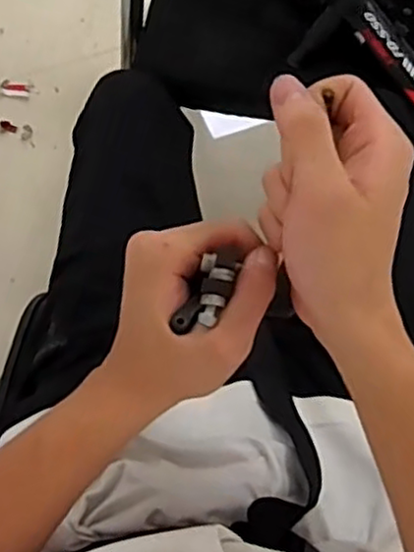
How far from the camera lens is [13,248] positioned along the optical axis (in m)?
1.16

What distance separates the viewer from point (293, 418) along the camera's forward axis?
0.51m

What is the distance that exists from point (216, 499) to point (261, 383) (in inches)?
4.95

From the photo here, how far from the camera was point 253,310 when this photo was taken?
0.33 metres

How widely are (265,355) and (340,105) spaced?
0.28 metres

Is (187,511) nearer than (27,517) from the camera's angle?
No

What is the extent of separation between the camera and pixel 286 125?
295mm

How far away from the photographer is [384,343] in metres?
0.33

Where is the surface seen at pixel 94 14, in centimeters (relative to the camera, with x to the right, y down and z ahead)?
(-23.1, -54.0, 136.7)

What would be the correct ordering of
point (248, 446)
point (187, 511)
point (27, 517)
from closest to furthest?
point (27, 517) < point (187, 511) < point (248, 446)

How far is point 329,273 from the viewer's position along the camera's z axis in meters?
0.30

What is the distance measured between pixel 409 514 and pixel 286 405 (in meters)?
0.17

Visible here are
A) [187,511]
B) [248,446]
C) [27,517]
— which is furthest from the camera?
[248,446]

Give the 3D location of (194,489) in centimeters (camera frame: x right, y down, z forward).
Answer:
(-0.8, 12.8, 42.2)

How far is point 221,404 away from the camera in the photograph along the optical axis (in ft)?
1.70

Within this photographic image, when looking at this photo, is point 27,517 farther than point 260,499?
No

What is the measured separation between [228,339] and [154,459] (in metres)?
0.17

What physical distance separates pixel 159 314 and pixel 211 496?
5.52 inches

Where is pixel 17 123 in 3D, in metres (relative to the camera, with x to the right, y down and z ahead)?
(-0.359, -0.289, 1.259)

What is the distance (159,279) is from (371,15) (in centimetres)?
54.8

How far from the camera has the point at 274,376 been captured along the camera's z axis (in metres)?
0.55

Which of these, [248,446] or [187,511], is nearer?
[187,511]

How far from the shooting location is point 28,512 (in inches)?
14.31
